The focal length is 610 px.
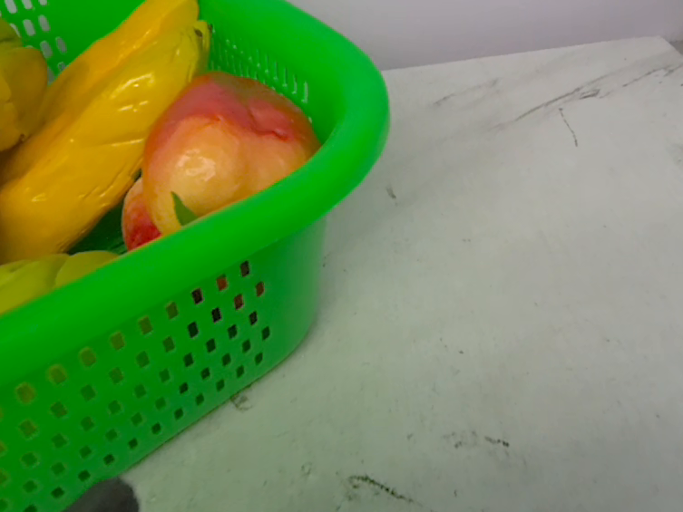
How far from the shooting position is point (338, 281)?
0.879 ft

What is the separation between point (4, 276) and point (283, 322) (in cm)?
8.3

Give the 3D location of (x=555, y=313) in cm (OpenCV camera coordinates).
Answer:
(8.7, 2.1, 24.3)

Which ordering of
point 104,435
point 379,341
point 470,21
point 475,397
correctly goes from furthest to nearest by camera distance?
point 470,21
point 379,341
point 475,397
point 104,435

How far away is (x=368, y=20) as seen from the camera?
399 mm

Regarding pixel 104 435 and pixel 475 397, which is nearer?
pixel 104 435

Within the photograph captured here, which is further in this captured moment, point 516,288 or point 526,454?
point 516,288

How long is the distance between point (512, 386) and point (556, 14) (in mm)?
288

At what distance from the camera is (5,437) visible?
0.564ft

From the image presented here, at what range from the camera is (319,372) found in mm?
239

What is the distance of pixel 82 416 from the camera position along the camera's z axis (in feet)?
0.60

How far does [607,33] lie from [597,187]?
188mm

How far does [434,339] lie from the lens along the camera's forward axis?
0.795ft

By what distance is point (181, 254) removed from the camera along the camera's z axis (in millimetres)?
151

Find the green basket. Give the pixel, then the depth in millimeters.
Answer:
(221, 241), 153 millimeters

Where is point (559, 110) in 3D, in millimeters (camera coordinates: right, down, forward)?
(131, -82, 344)

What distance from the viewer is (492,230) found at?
27.7cm

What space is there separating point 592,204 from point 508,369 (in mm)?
102
